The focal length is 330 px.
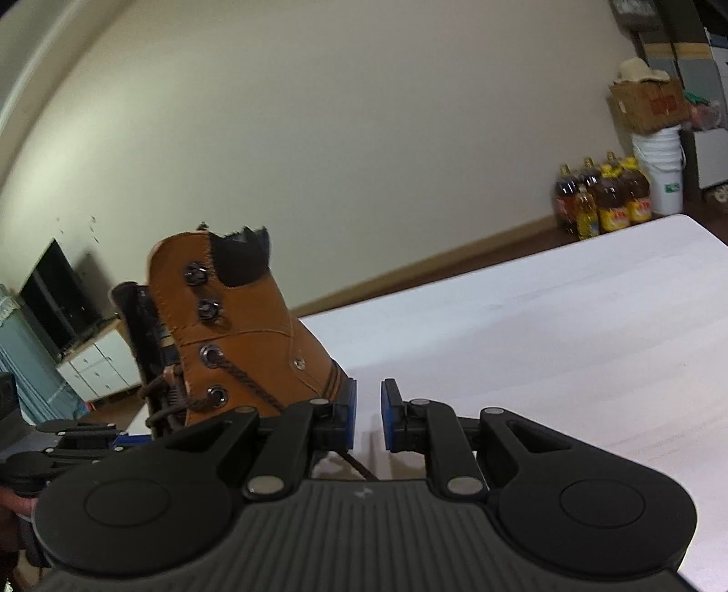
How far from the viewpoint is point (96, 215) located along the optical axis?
1.785 metres

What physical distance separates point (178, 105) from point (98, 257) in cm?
132.7

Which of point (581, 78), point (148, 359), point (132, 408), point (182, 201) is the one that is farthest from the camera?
point (132, 408)

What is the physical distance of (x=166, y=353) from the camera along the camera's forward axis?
0.566 ft

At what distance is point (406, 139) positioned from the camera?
1.458 metres

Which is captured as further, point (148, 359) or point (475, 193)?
point (475, 193)

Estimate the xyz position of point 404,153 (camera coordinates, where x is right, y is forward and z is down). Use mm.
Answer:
(185, 1494, -707)

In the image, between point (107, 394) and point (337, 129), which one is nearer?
point (337, 129)

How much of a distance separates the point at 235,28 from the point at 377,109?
2.795 ft

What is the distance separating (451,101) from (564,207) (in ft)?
2.375

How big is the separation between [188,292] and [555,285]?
280 millimetres

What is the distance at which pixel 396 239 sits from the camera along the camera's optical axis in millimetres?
1736

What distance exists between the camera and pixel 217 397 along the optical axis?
0.148 metres

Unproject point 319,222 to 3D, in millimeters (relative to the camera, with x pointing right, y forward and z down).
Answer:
(-231, 1724, -423)

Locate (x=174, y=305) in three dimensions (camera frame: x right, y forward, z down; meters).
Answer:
(-0.084, 0.136, 0.001)

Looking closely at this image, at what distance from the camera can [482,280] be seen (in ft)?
1.092

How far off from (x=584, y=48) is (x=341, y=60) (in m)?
1.229

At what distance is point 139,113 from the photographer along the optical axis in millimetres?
1423

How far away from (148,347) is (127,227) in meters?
2.248

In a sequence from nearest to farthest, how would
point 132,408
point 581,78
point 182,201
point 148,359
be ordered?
point 148,359 → point 581,78 → point 182,201 → point 132,408

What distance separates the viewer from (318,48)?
1242 millimetres

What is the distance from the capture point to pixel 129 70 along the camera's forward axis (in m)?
1.262
